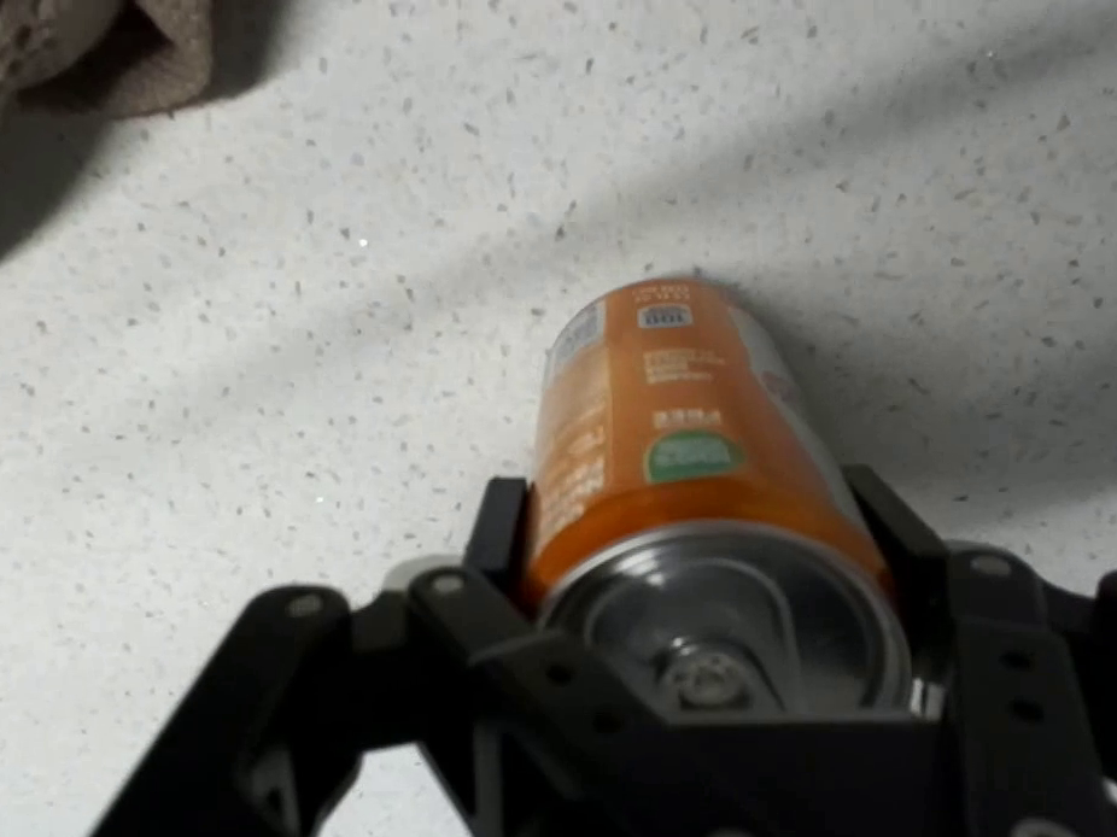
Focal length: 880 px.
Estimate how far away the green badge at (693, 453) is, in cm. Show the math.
Physical size ≈ 1.4 cm
Opposite edges: (646, 460), (738, 448)
Size in the image = sqrt((738 - 646)^2 + (460 - 448)^2) = 93 px
Depth = focal length * physical size / size in the image = 880 * 1.4 / 93 = 13.2 cm
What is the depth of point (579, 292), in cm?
21.2
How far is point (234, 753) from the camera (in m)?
0.091
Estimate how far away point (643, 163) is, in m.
0.197
